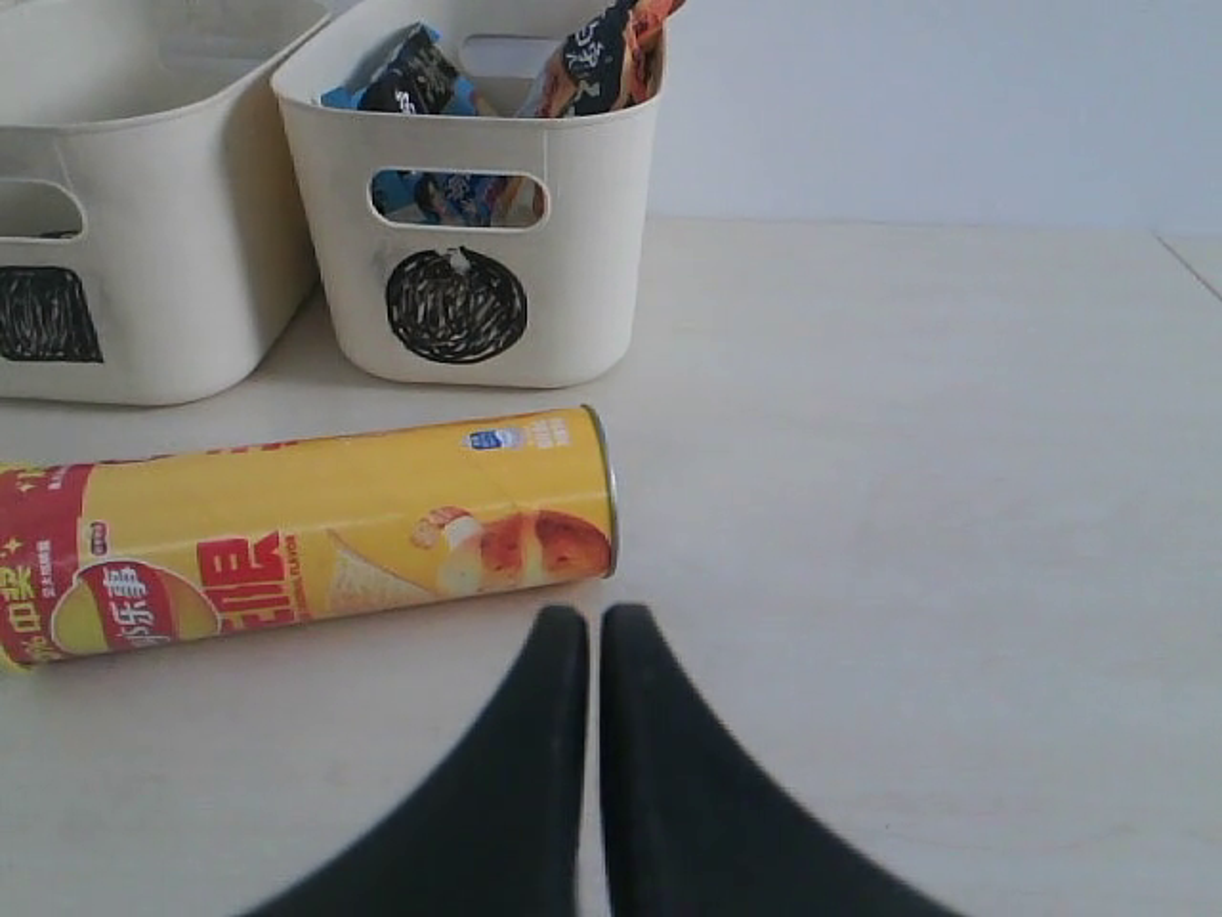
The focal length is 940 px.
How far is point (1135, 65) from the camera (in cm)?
59.0
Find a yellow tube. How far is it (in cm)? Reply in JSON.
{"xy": [325, 547], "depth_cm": 31.8}
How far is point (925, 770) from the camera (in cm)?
30.7
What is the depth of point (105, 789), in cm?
29.6
